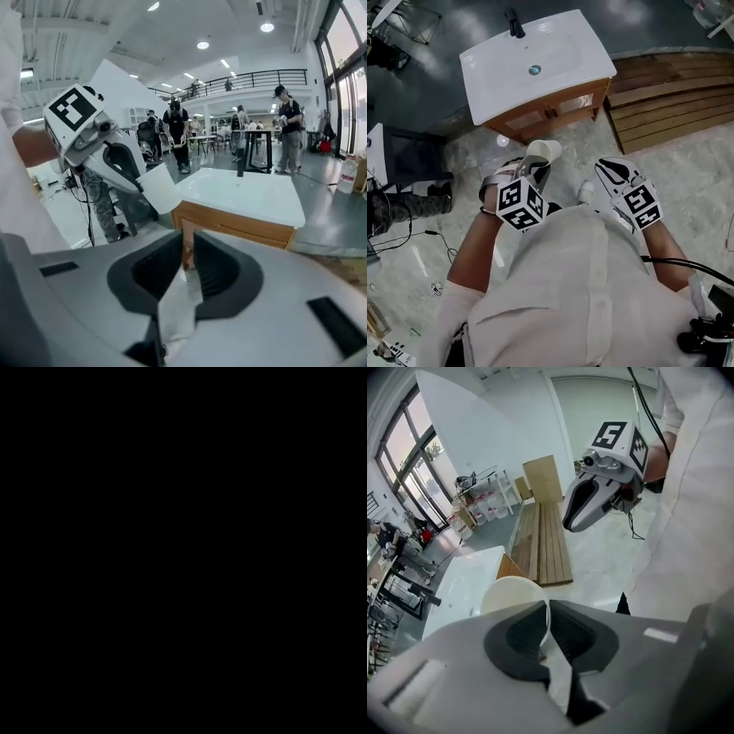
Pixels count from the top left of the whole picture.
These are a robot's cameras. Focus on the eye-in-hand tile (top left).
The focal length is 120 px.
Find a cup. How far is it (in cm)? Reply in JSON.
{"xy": [162, 188], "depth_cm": 20.8}
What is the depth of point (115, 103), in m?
3.071
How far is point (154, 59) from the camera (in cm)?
522.0
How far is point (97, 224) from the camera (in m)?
1.431
